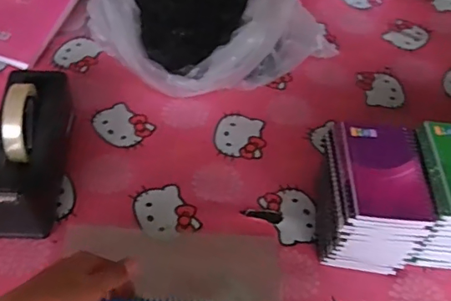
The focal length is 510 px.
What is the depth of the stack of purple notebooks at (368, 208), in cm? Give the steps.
Edges: (378, 126), (378, 273)
Physical size ≈ 17.5 cm
Size in the image = 273 - 126 = 147 px
Depth = focal length × physical size / size in the image = 510 × 17.5 / 147 = 60.7 cm
